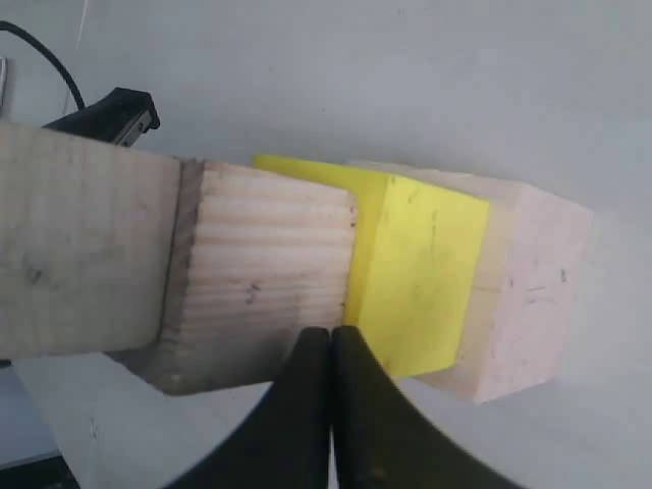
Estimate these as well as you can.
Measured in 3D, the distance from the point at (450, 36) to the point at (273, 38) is 16.5 cm.
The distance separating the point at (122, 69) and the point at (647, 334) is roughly 58.0 cm.
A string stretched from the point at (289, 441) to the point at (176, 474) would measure 41.8 cm.
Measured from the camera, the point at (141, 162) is 9.9 cm away.
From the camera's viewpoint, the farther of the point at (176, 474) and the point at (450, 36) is the point at (176, 474).
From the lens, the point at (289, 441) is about 7.2 cm away.
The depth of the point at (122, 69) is 59.4 cm.
